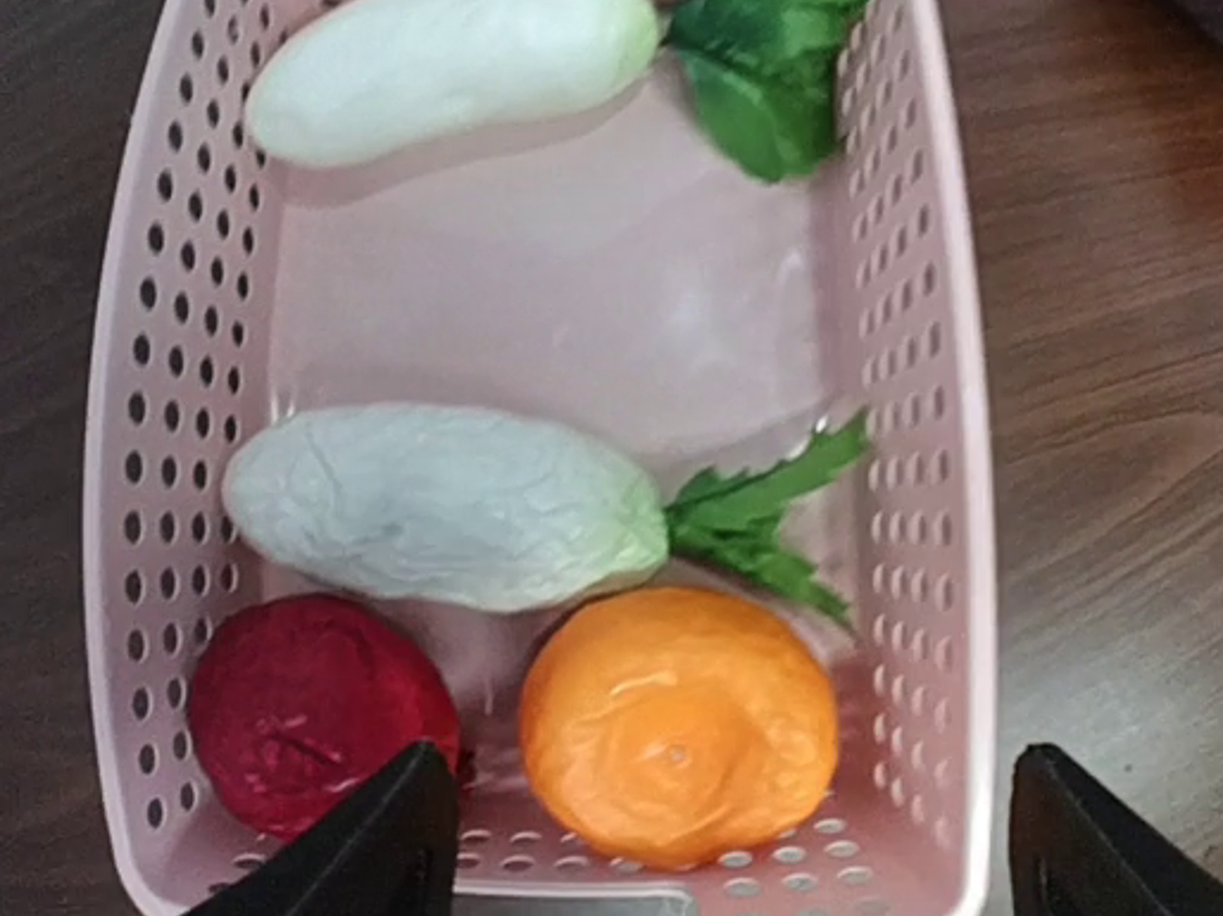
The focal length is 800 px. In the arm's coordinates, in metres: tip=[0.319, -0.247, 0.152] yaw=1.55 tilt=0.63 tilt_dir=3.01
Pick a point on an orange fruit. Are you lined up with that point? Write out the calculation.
Orange fruit: pixel (674, 710)
Where the gripper would land if lowered straight down: (702, 678)
Error right in the image ≈ -0.007 m
Error up in the image ≈ -0.008 m
Image right, in the arm's axes = (cos(yaw), sin(yaw)) = (cos(1.55), sin(1.55)) = (0.021, 1.000)
Image up, in the arm's axes = (-sin(yaw), cos(yaw)) = (-1.000, 0.021)
Move = error right · image right + error up · image up = -0.007 · (0.021, 1.000) + (-0.008) · (-1.000, 0.021) = (0.008, -0.007) m
Target = tip + move = (0.319, -0.247) + (0.008, -0.007) = (0.327, -0.254) m
Distance to move = √(0.008² + (-0.007)²) = 0.011 m
Lined up (within 0.02 m)? 0.011 < 0.02, so yes
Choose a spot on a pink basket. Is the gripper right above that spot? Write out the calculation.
Pink basket: pixel (600, 281)
Where the gripper would land if lowered straight down: (702, 678)
Error right in the image ≈ -0.031 m
Error up in the image ≈ 0.111 m
Image right, in the arm's axes = (cos(yaw), sin(yaw)) = (cos(1.55), sin(1.55)) = (0.021, 1.000)
Image up, in the arm's axes = (-sin(yaw), cos(yaw)) = (-1.000, 0.021)
Move = error right · image right + error up · image up = -0.031 · (0.021, 1.000) + 0.111 · (-1.000, 0.021) = (-0.112, -0.029) m
Target = tip + move = (0.319, -0.247) + (-0.112, -0.029) = (0.207, -0.276) m
Distance to move = √((-0.112)² + (-0.029)²) = 0.116 m
Lined up (within 0.02 m)? 0.116 ≥ 0.02, so no
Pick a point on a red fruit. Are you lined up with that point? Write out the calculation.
Red fruit: pixel (310, 688)
Where the gripper would land if lowered straight down: (702, 678)
Error right in the image ≈ -0.092 m
Error up in the image ≈ -0.006 m
Image right, in the arm's axes = (cos(yaw), sin(yaw)) = (cos(1.55), sin(1.55)) = (0.021, 1.000)
Image up, in the arm's axes = (-sin(yaw), cos(yaw)) = (-1.000, 0.021)
Move = error right · image right + error up · image up = -0.092 · (0.021, 1.000) + (-0.006) · (-1.000, 0.021) = (0.004, -0.092) m
Target = tip + move = (0.319, -0.247) + (0.004, -0.092) = (0.323, -0.339) m
Distance to move = √(0.004² + (-0.092)²) = 0.092 m
Lined up (within 0.02 m)? 0.092 ≥ 0.02, so no
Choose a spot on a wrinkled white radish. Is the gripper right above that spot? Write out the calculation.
Wrinkled white radish: pixel (531, 34)
Where the gripper would land if lowered straight down: (702, 678)
Error right in the image ≈ -0.051 m
Error up in the image ≈ 0.169 m
Image right, in the arm's axes = (cos(yaw), sin(yaw)) = (cos(1.55), sin(1.55)) = (0.021, 1.000)
Image up, in the arm's axes = (-sin(yaw), cos(yaw)) = (-1.000, 0.021)
Move = error right · image right + error up · image up = -0.051 · (0.021, 1.000) + 0.169 · (-1.000, 0.021) = (-0.170, -0.047) m
Target = tip + move = (0.319, -0.247) + (-0.170, -0.047) = (0.149, -0.294) m
Distance to move = √((-0.170)² + (-0.047)²) = 0.176 m
Lined up (within 0.02 m)? 0.176 ≥ 0.02, so no
